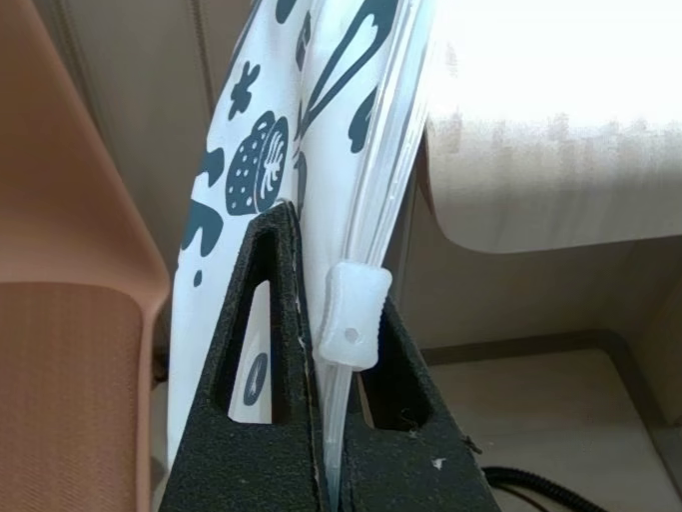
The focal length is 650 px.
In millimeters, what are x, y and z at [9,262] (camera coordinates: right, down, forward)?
(-356, 7, 653)

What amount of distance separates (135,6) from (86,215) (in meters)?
0.21

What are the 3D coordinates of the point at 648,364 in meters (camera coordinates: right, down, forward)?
(0.581, 0.208, 1.345)

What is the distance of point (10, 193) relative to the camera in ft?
1.98

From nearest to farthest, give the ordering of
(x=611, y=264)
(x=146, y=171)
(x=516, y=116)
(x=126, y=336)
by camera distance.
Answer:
(x=516, y=116), (x=126, y=336), (x=146, y=171), (x=611, y=264)

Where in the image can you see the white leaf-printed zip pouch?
(292, 109)

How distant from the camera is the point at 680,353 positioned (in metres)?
1.25

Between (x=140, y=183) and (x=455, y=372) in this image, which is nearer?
(x=140, y=183)

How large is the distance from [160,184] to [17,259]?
225 mm

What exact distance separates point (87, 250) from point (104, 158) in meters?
0.13

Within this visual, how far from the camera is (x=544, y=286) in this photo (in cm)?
121.1

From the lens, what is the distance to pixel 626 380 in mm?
1367

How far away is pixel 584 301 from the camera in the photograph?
50.38 inches

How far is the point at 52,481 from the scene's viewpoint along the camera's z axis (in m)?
0.44

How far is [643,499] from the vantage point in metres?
1.26

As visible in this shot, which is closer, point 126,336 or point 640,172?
point 640,172

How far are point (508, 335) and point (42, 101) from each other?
104.1 cm

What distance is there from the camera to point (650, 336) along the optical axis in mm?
1326
